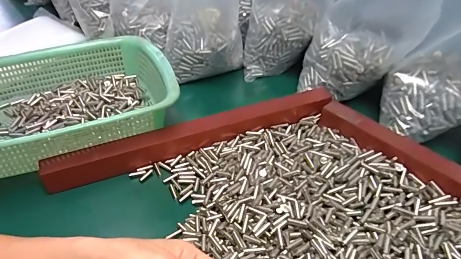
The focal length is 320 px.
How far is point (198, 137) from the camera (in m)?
0.419
